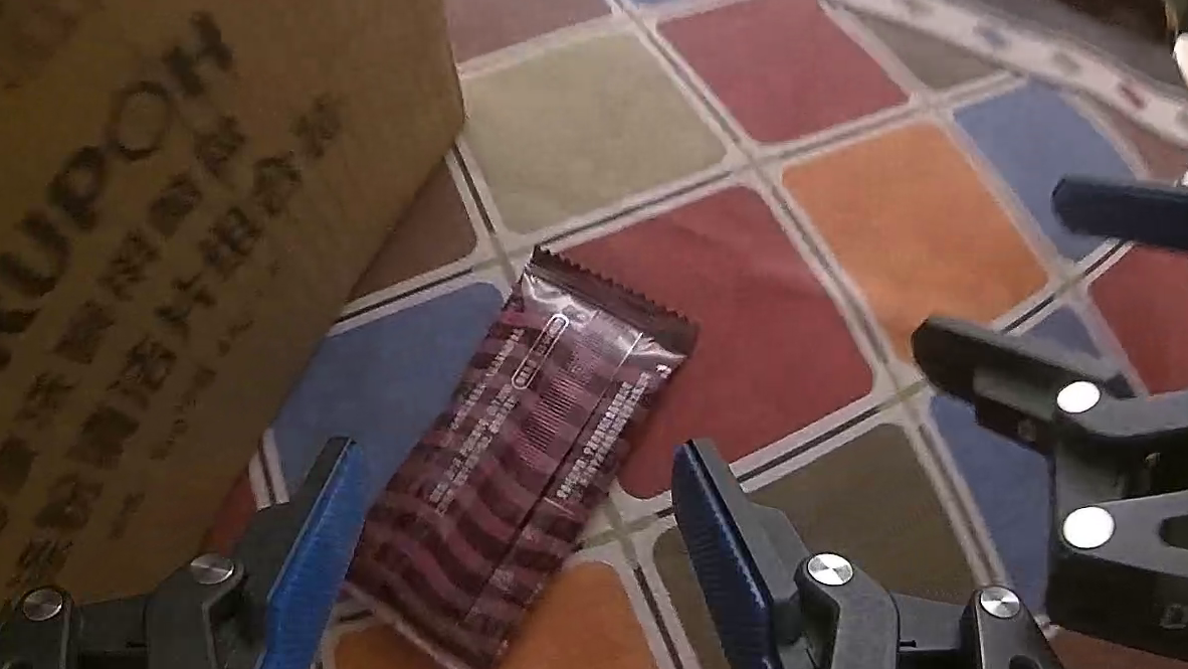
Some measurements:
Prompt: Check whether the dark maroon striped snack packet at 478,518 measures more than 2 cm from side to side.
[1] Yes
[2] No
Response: 1

